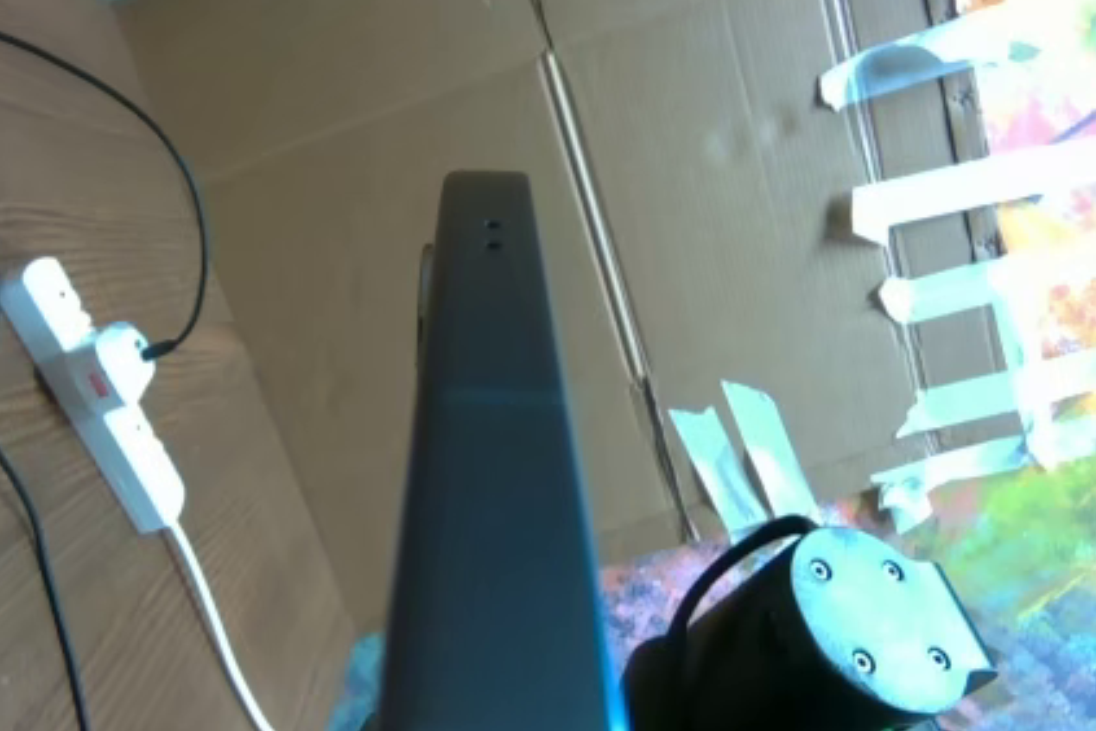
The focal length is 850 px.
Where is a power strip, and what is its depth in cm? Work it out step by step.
Pixel: (97, 374)
Edge pixels: (34, 263), (183, 503)
Size in the image = √((183 - 34)² + (503 - 263)²) = 282 px
Actual size ≈ 20.0 cm
Distance = focal length × actual size / size in the image = 850 × 20.0 / 282 = 60.3 cm
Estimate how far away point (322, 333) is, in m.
1.01
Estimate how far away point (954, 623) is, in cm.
24.2
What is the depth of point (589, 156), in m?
0.94
